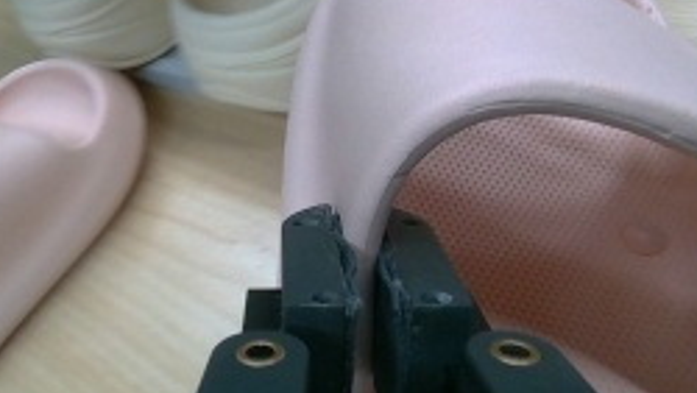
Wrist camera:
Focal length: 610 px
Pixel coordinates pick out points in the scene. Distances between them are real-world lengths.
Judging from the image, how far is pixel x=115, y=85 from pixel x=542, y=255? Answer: ~19.3 cm
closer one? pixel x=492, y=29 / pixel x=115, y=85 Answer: Pixel x=492, y=29
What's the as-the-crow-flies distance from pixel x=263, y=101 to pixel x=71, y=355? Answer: ~12.8 cm
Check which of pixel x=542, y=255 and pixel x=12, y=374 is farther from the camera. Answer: Pixel x=12, y=374
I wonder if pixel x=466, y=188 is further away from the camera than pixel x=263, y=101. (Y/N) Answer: N
